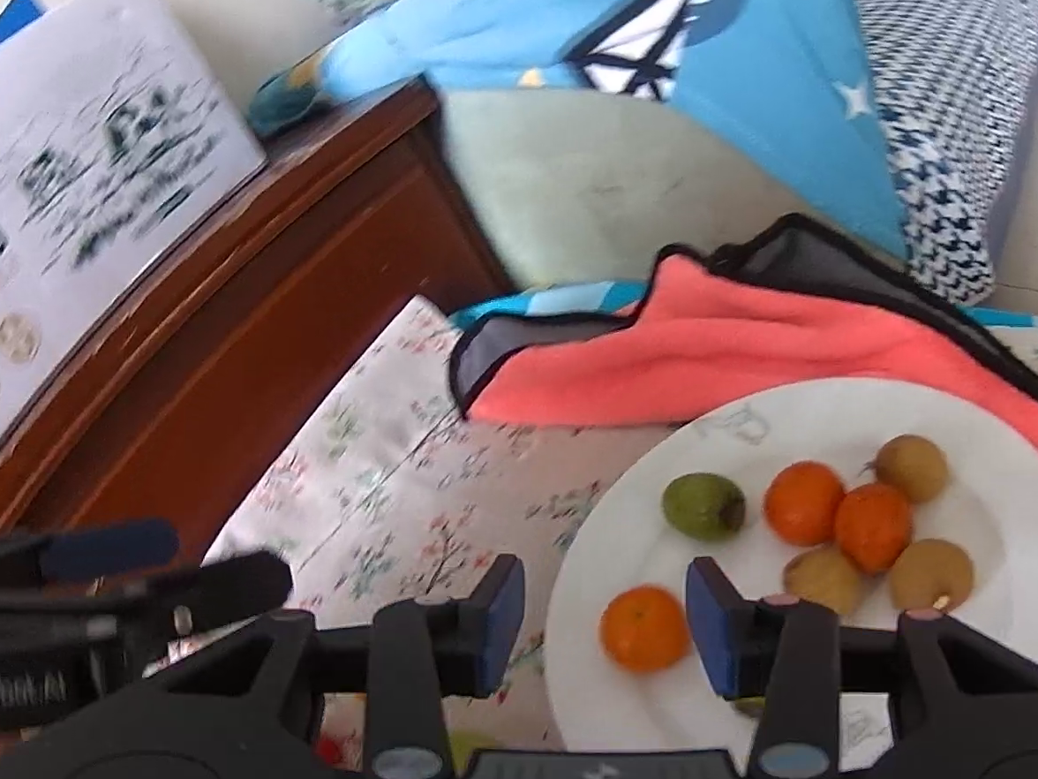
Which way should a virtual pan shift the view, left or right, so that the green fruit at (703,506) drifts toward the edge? left
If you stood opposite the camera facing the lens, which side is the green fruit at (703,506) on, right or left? left
